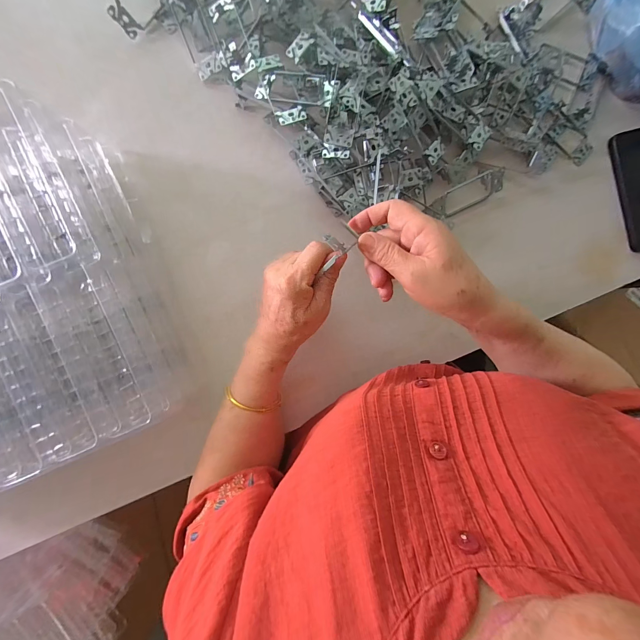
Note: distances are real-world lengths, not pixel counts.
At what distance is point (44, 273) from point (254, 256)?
21.2cm

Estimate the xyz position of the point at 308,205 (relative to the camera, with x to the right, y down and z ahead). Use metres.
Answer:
(-0.015, -0.155, 0.392)

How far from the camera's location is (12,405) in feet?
0.95

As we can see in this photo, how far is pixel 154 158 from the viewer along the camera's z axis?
384mm

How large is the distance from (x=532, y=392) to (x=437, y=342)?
0.18 m

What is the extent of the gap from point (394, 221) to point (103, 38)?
17.46 inches

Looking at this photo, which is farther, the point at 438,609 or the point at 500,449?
the point at 500,449

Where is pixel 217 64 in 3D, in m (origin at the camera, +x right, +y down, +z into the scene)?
(-0.129, -0.324, 0.368)

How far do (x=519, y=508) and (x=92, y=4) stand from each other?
67.8 cm

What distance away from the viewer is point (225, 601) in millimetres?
194

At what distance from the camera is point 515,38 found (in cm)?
38.7

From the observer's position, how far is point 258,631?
169 mm

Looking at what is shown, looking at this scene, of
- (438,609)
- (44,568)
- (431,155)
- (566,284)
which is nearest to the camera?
(438,609)

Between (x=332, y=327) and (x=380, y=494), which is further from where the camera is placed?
(x=332, y=327)

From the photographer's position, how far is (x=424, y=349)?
1.348 feet

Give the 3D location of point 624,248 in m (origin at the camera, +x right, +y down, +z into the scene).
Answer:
(0.429, -0.101, 0.404)

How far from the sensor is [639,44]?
364 millimetres

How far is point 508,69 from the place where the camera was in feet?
1.19

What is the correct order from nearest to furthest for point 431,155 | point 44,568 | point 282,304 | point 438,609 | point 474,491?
point 438,609
point 474,491
point 282,304
point 431,155
point 44,568

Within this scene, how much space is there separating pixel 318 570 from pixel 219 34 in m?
0.57

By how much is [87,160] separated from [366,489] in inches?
17.27

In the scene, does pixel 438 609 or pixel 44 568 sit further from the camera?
pixel 44 568

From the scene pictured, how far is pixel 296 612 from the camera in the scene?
17.0cm
